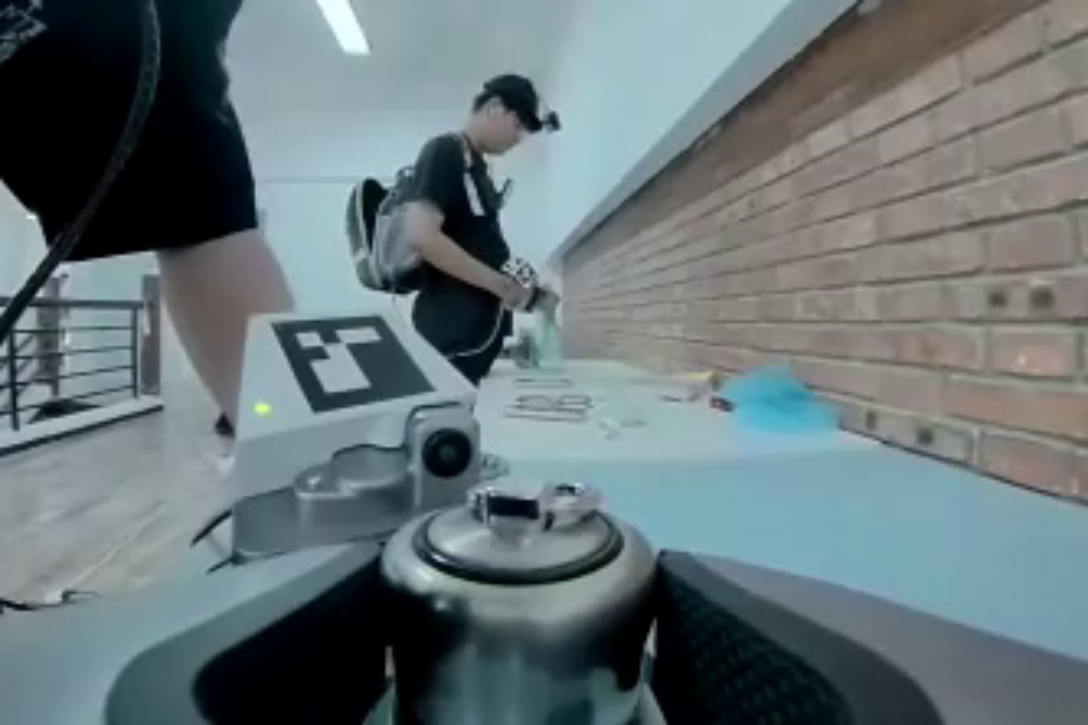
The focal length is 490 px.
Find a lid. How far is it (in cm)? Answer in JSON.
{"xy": [553, 533], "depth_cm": 8.6}
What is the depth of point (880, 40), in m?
0.564
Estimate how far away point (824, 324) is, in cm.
76.8
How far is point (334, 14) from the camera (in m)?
2.611
